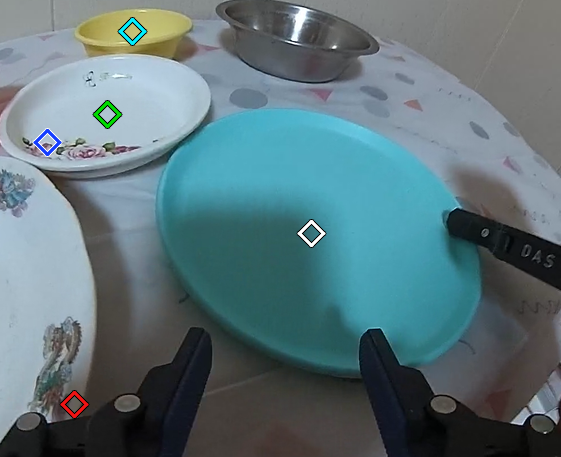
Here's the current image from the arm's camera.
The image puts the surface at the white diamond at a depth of 197 millimetres.
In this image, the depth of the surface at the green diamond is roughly 231 millimetres.
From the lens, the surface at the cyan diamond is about 311 millimetres away.
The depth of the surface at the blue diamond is 197 millimetres.
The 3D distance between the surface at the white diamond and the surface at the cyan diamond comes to 304 millimetres.
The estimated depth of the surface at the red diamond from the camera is 85 millimetres.
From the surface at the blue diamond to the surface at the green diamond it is 52 millimetres.
